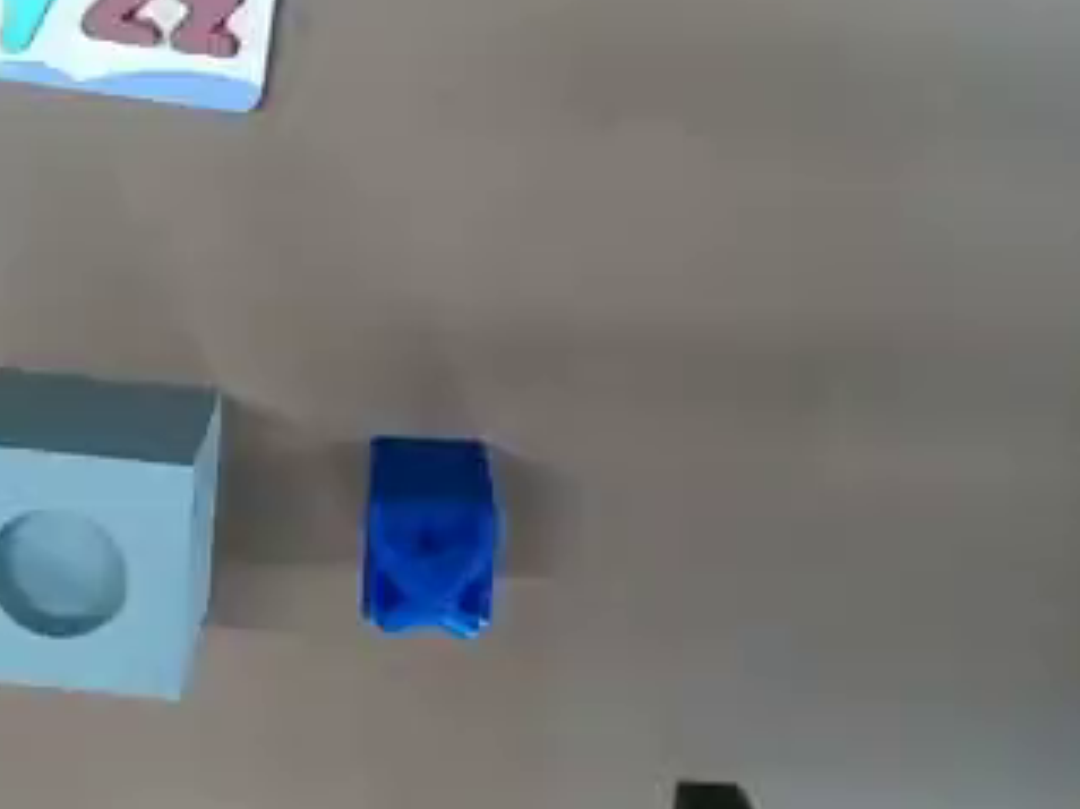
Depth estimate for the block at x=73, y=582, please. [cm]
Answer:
Around 46.8 cm.
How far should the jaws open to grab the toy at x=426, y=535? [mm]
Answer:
Around 49 mm.
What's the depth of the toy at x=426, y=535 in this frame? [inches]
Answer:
Around 17.9 in.
